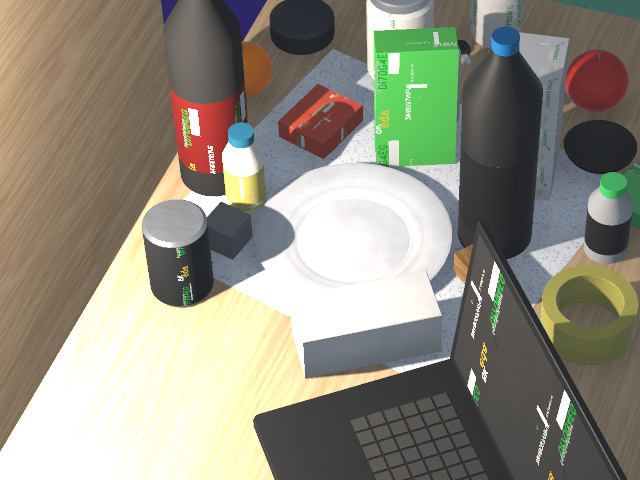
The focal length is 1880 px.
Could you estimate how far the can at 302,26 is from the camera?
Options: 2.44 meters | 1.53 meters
2.44 meters
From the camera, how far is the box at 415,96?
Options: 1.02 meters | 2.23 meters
2.23 meters
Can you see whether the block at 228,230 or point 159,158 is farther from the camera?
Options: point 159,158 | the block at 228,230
point 159,158
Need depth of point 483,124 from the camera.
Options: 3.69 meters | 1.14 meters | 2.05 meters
2.05 meters
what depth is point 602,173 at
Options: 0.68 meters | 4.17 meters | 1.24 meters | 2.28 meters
2.28 meters
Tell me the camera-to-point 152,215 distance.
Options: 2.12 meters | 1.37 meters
2.12 meters
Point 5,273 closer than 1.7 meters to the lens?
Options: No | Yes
No
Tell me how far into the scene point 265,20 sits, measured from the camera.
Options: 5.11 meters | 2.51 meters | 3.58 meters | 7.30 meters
2.51 meters
